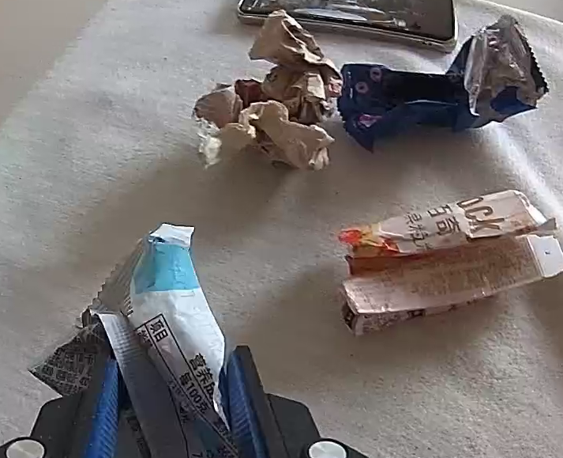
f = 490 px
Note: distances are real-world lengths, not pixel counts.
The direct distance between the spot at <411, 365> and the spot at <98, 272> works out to 6 inches.
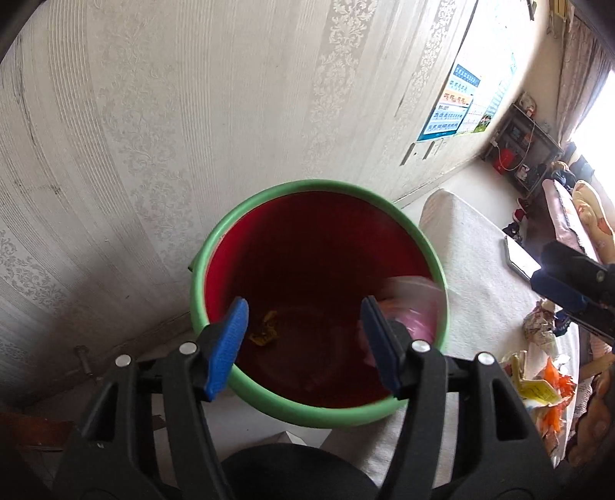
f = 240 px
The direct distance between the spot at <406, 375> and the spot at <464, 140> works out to 54 inches.
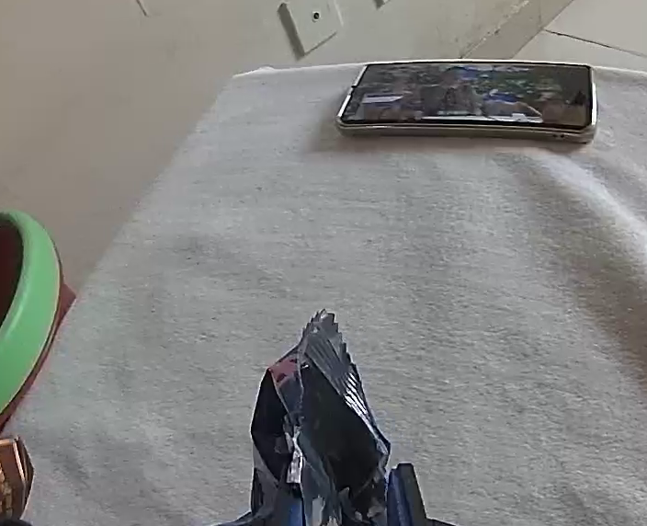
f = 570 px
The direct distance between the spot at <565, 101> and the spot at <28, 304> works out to 14 inches.
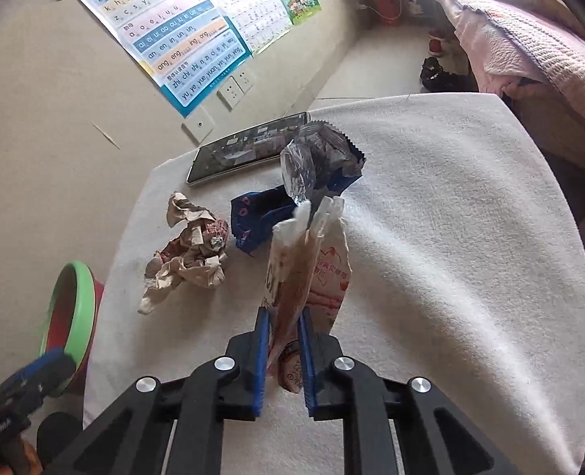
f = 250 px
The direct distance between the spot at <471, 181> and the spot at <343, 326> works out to 6 inches.
